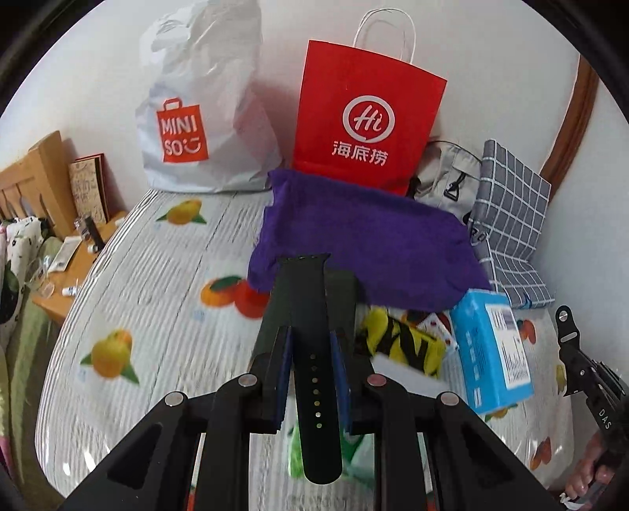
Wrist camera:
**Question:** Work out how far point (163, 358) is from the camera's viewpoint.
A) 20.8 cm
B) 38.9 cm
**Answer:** A

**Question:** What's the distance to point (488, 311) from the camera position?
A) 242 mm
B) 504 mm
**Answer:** A

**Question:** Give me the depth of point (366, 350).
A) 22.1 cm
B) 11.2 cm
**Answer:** A

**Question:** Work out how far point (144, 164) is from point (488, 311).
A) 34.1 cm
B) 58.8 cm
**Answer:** B

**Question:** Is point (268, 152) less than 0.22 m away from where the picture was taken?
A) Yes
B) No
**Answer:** B

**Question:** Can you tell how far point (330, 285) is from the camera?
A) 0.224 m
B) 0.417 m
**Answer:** A

